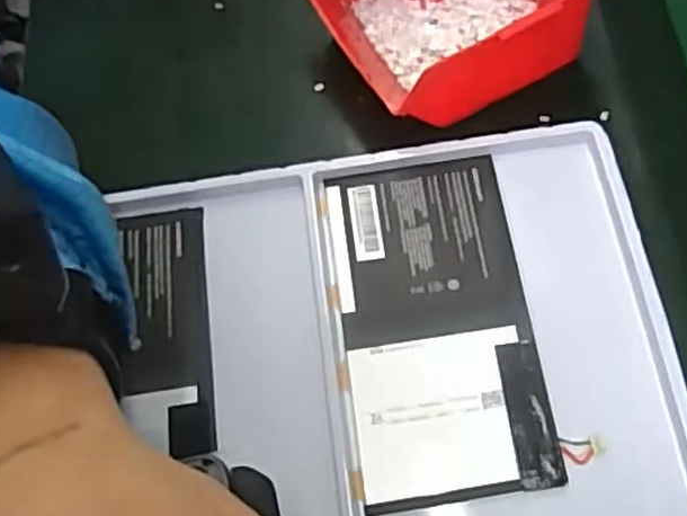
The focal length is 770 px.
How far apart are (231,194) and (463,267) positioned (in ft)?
0.427

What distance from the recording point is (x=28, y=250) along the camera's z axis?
192 millimetres

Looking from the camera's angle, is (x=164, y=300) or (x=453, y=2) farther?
(x=453, y=2)

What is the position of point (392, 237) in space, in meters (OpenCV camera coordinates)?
(0.026, -0.011, 0.398)

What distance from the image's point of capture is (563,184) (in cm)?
40.3

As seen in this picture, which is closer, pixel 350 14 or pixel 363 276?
pixel 363 276

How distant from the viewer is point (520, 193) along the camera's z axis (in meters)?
0.406

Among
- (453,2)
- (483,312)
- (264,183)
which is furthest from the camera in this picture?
(453,2)

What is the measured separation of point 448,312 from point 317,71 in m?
0.174

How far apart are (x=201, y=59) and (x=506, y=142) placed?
0.197 metres

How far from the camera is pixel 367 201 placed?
408 mm

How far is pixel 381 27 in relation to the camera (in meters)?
0.464

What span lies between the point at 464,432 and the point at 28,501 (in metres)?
0.216

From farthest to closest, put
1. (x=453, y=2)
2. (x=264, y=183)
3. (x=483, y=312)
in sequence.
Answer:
(x=453, y=2), (x=264, y=183), (x=483, y=312)

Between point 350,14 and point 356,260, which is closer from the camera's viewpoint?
point 356,260

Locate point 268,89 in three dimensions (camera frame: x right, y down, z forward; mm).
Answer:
(-43, -101, 473)

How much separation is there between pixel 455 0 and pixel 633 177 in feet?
0.511

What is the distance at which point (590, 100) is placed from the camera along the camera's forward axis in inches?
17.12

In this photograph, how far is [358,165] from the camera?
16.30 inches

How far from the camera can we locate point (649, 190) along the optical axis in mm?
407

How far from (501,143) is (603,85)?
0.084 m

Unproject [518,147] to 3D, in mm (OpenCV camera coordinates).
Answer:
(95, -60, 410)

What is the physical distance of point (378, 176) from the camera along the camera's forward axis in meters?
0.415
